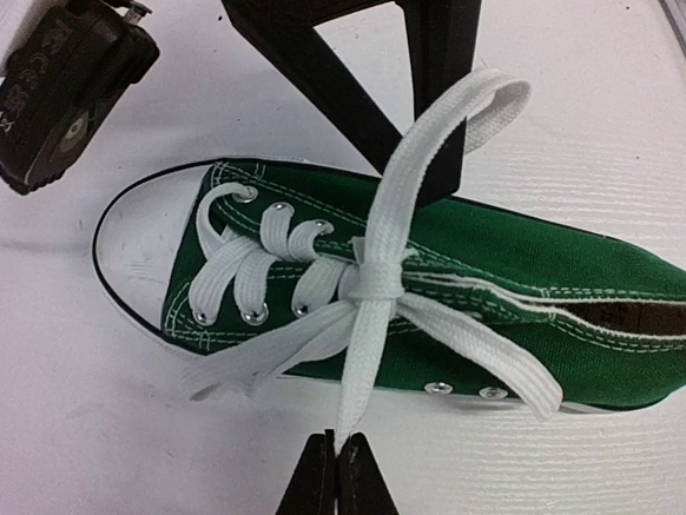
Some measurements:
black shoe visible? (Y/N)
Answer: N.
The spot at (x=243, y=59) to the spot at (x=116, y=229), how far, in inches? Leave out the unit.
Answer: 5
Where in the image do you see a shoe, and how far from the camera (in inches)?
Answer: (x=503, y=263), 5 in
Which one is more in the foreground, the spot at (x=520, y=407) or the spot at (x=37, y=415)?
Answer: spot at (x=520, y=407)
